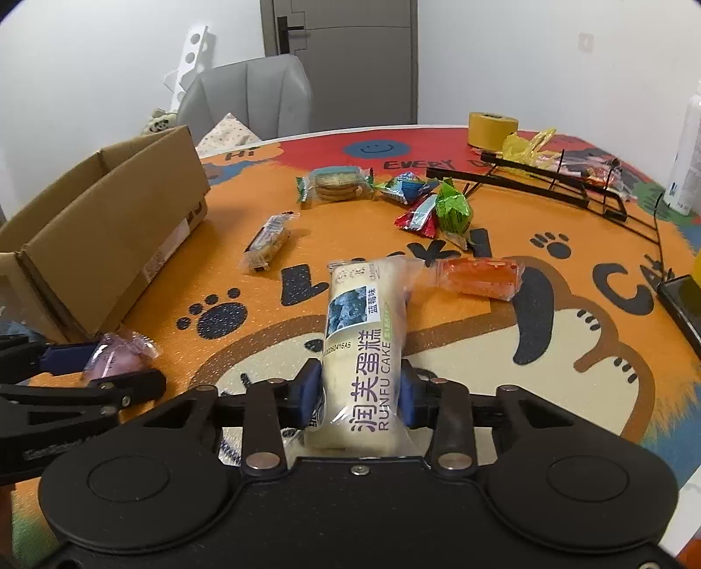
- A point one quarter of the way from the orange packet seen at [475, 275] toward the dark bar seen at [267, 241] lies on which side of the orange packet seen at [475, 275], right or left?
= left
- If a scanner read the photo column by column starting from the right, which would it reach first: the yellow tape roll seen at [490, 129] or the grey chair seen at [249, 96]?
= the yellow tape roll
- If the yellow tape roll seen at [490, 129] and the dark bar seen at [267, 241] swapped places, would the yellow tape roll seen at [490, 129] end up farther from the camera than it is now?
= no
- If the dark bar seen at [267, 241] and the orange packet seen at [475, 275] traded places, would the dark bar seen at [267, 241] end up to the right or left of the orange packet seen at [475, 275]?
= right
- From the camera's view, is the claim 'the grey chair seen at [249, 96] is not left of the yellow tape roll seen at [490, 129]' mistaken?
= yes
